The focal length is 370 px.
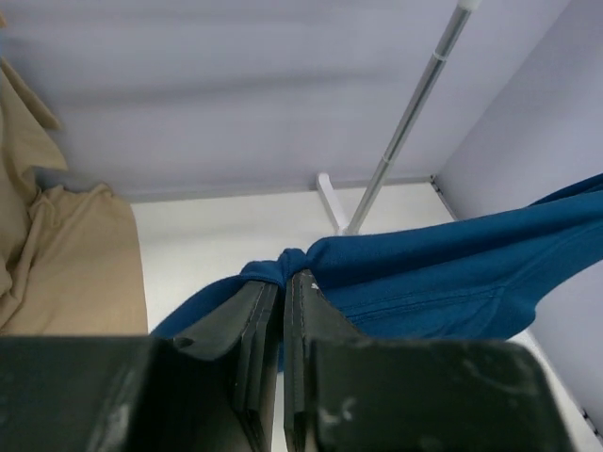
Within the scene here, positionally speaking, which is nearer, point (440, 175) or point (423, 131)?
point (423, 131)

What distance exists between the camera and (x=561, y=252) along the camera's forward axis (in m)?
0.208

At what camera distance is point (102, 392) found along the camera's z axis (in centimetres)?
3.1

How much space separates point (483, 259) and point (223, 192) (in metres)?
0.695

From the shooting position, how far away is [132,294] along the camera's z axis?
63.7 cm

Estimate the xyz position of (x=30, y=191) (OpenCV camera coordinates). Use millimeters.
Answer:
(-460, -69, 627)

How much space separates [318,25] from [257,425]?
64.2 centimetres

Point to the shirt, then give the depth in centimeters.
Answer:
(443, 273), 19.7 centimeters

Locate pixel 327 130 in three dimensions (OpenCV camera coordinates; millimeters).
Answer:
(64, -220, 798)

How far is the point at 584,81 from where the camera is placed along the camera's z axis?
697 millimetres

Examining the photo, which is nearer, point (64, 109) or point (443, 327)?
point (443, 327)

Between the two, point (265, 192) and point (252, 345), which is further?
point (265, 192)

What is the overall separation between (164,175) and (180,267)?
0.207m

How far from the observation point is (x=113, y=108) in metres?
0.610

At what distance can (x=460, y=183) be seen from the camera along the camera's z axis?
1000mm

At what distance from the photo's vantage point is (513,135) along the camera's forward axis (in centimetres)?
84.0

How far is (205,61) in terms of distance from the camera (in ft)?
1.941

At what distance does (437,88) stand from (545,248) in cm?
68.6
